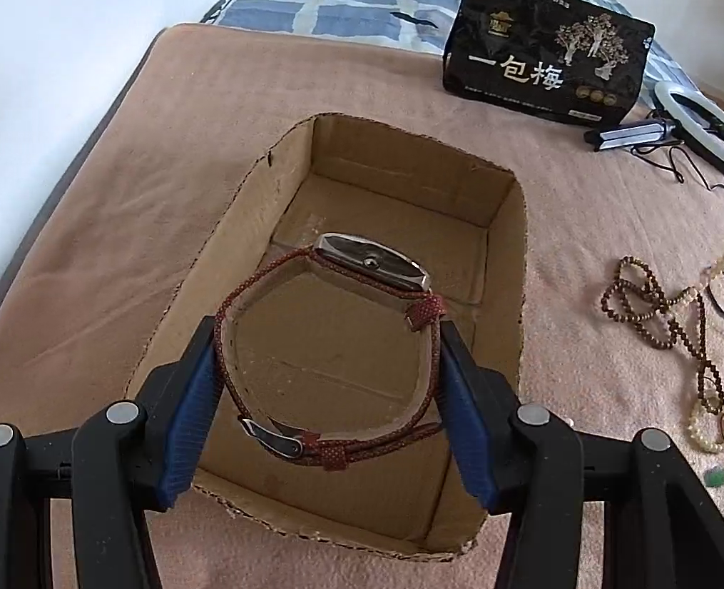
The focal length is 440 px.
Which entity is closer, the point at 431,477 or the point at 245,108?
the point at 431,477

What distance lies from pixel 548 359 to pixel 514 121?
0.925ft

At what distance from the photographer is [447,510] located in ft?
0.706

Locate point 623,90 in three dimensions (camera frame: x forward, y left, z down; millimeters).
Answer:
(402, -308, -216)

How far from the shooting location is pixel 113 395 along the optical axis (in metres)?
0.233

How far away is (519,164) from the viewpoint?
40.2 centimetres

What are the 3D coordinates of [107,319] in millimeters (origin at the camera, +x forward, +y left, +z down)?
(256, 166, 22)

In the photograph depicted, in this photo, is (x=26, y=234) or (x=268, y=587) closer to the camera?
(x=268, y=587)

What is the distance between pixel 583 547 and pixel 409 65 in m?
0.508

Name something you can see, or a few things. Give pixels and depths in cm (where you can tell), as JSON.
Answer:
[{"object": "open cardboard box", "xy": [509, 223], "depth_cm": 29.5}, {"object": "brown bead necklace", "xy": [652, 302]}, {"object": "black snack bag", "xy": [545, 66], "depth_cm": 40.2}, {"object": "pink blanket", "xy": [609, 195], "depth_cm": 40.2}, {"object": "wristwatch", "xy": [366, 309]}]

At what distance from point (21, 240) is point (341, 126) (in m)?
0.280

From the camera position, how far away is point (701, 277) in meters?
0.357

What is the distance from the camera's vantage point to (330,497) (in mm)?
224

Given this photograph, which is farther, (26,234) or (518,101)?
(518,101)

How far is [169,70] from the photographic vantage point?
0.398 metres

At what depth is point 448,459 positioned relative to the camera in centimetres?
24.2

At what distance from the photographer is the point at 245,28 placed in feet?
1.663

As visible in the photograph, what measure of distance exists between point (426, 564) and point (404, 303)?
0.187m
